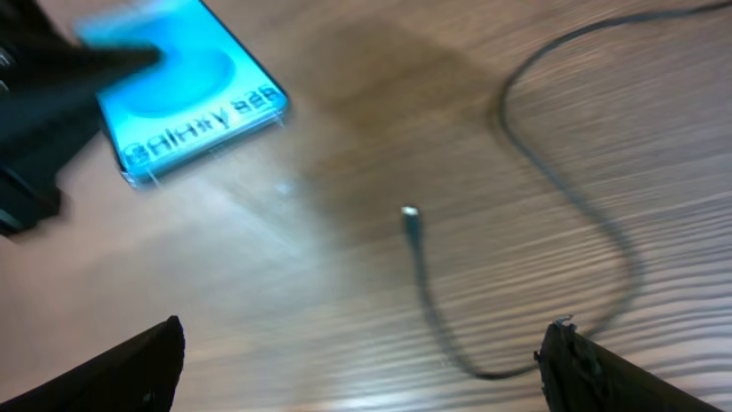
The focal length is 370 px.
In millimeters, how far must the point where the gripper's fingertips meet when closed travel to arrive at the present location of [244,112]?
102

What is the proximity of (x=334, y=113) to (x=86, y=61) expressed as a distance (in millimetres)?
213

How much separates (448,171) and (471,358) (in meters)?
0.165

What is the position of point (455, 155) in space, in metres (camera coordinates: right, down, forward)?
(0.081, -0.043, 0.322)

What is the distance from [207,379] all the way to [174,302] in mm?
93

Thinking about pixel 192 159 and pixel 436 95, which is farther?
pixel 436 95

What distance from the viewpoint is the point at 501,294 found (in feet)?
1.030

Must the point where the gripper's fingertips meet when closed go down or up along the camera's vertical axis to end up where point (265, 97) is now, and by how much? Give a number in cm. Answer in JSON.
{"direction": "up", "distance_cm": 7.9}

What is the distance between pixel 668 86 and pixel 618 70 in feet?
0.118

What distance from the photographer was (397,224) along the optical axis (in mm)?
339

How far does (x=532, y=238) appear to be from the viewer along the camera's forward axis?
305 millimetres

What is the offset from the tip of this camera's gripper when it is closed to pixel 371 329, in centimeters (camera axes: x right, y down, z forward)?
(0.8, 8.2, 25.5)

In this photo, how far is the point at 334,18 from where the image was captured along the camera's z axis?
0.352m

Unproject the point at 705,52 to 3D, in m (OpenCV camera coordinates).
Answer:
(0.248, -0.111, 0.267)

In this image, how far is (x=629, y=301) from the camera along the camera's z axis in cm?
28.6

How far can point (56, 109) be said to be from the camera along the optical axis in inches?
6.04

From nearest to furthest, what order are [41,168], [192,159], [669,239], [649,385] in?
[649,385] < [192,159] < [41,168] < [669,239]

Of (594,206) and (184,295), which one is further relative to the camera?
(184,295)

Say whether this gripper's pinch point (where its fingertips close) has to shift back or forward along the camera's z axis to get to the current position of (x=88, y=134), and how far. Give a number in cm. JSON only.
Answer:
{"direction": "forward", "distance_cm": 8.1}

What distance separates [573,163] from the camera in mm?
294

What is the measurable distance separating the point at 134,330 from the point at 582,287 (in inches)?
18.85

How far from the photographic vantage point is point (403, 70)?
0.333 meters

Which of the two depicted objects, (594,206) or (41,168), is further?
(594,206)

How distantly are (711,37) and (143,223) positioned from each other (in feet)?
1.810

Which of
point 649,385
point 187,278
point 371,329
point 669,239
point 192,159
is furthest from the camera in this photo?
point 187,278

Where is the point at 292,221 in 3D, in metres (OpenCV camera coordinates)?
(-0.070, 0.016, 0.371)

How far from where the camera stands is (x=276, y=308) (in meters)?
0.379
